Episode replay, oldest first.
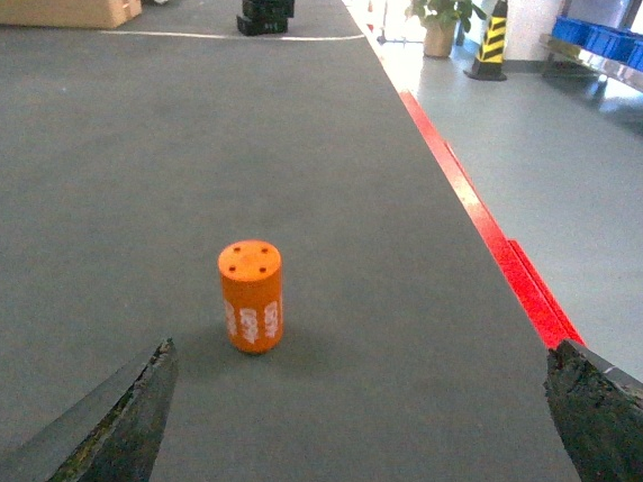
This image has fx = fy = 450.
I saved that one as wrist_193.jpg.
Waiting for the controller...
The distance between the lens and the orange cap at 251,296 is 30.8 cm.
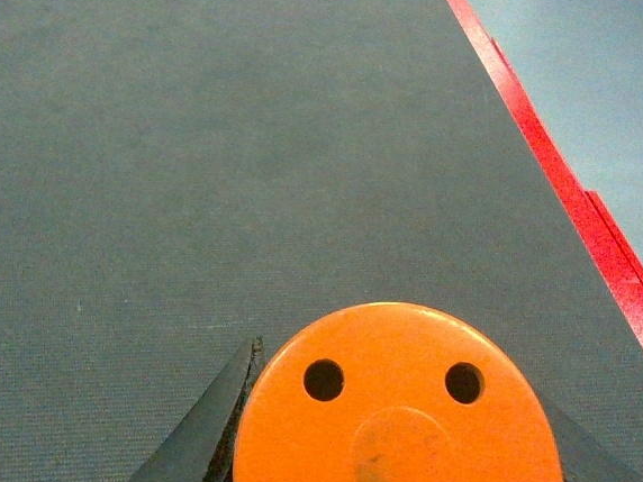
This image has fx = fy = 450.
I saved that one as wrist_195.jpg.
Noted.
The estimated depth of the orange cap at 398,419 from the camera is 6.4 cm.
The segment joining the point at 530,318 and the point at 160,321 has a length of 23.5 cm.
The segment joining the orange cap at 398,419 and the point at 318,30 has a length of 56.1 cm.
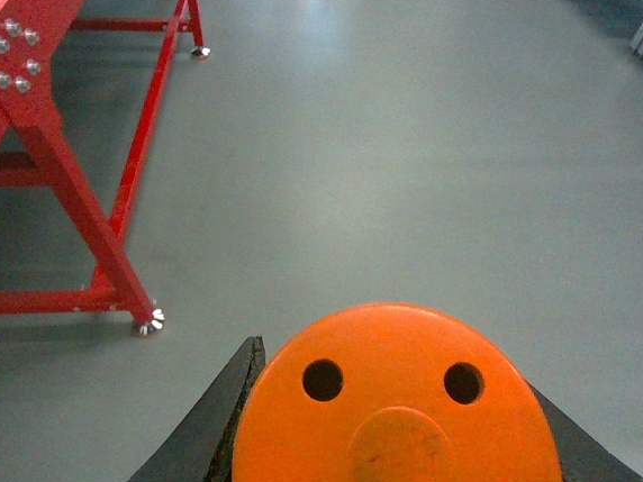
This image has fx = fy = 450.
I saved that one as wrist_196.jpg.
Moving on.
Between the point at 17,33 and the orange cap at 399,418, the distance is 68.8 cm.
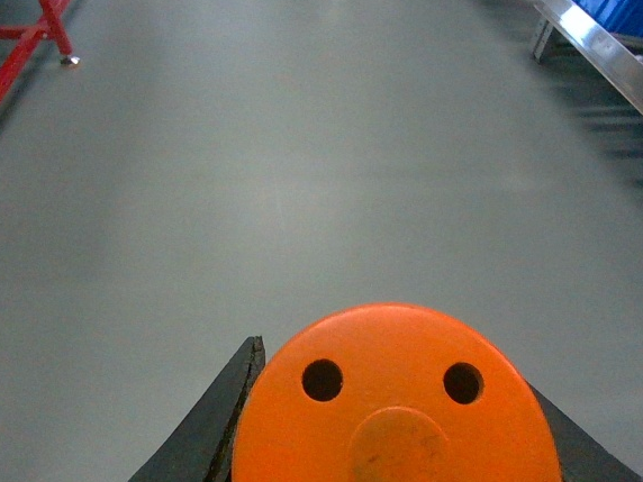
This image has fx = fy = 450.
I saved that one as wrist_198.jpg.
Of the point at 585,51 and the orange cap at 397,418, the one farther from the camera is the point at 585,51.
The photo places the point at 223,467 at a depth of 6.4 cm.
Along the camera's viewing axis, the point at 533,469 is 6.3 cm out.
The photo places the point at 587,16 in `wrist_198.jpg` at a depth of 170.7 cm.
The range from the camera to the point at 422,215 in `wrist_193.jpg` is 53.9 cm.
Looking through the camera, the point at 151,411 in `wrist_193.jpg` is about 8.5 cm away.
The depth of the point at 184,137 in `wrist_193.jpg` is 69.9 cm.
